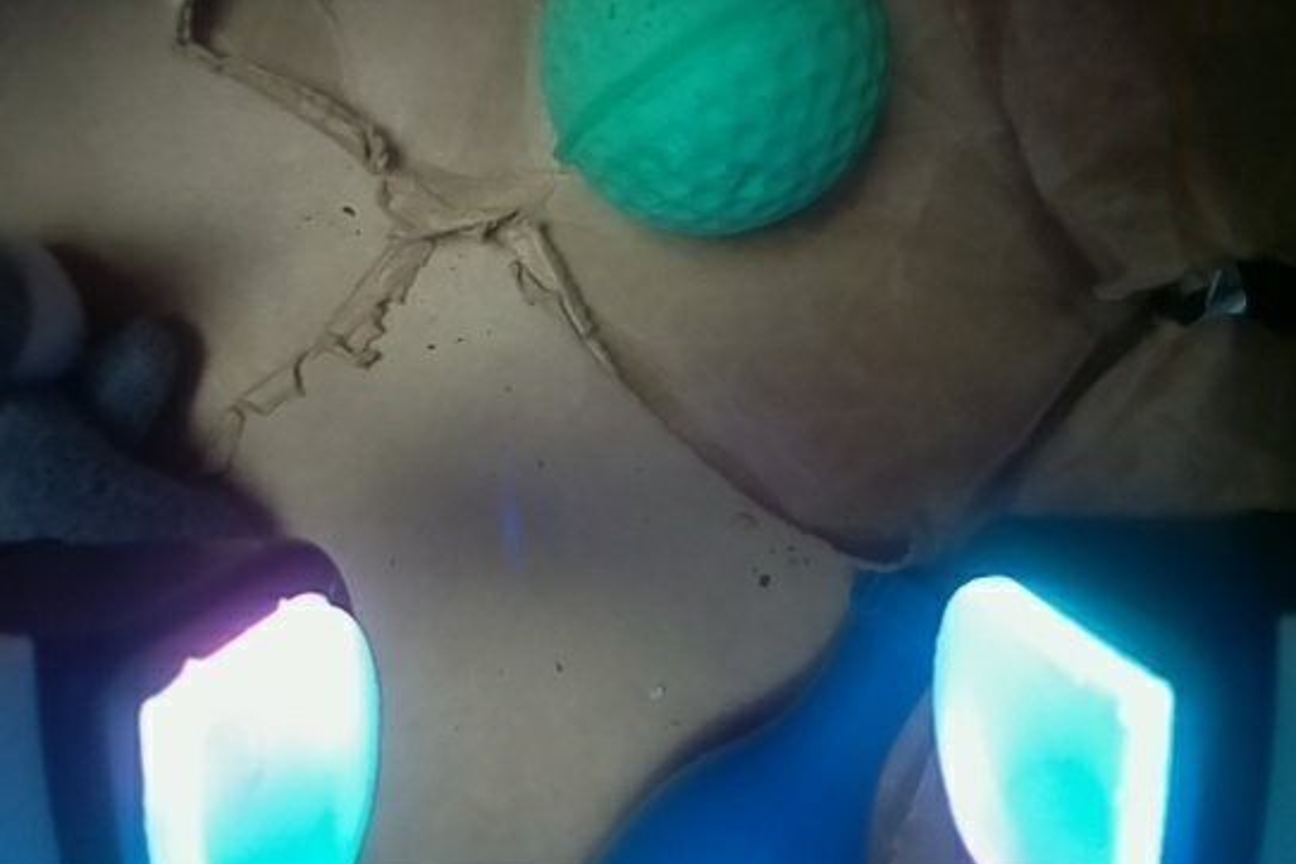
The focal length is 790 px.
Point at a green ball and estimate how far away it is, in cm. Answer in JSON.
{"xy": [717, 56], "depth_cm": 8.1}
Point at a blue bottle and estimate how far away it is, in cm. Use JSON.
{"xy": [836, 762], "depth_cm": 10.0}
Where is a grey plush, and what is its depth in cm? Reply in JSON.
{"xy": [1, 414], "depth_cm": 8.6}
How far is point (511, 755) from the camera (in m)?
0.11
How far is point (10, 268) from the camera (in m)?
0.09
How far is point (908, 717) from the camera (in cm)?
10.2
